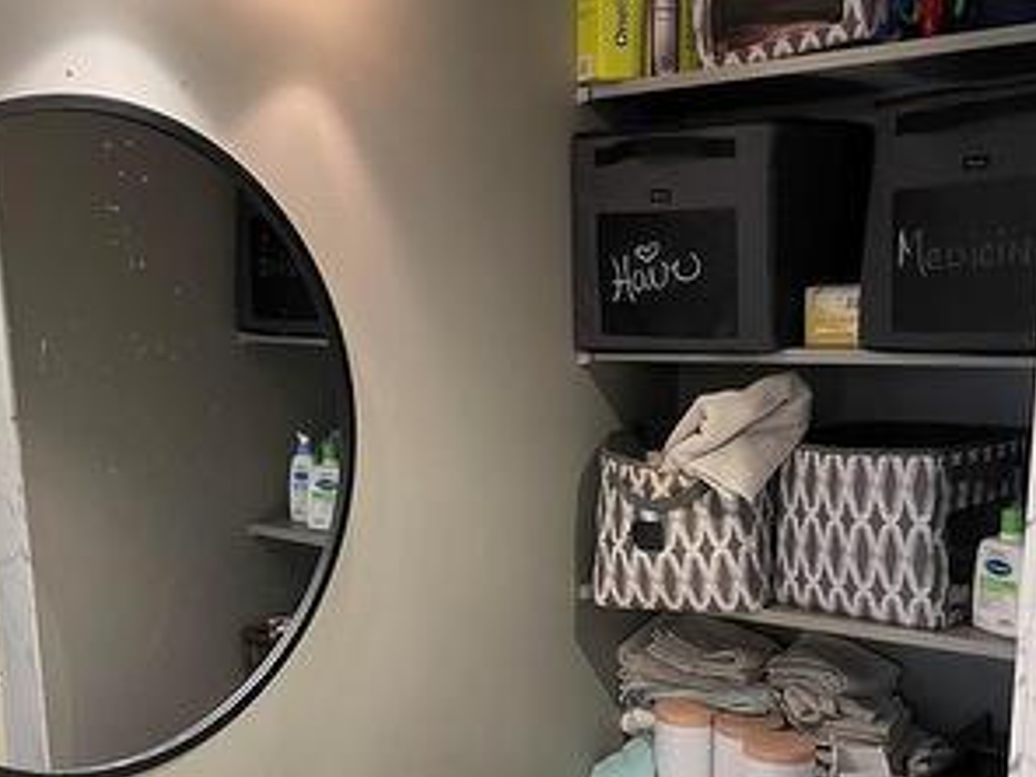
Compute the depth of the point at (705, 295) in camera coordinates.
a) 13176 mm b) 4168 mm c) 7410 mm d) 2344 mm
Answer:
d
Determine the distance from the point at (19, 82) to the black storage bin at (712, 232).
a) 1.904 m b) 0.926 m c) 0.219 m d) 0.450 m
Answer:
b
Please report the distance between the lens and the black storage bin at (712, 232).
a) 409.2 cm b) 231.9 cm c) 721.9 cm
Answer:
b
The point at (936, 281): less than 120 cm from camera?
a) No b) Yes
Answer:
a
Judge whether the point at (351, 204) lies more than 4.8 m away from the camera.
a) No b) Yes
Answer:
a
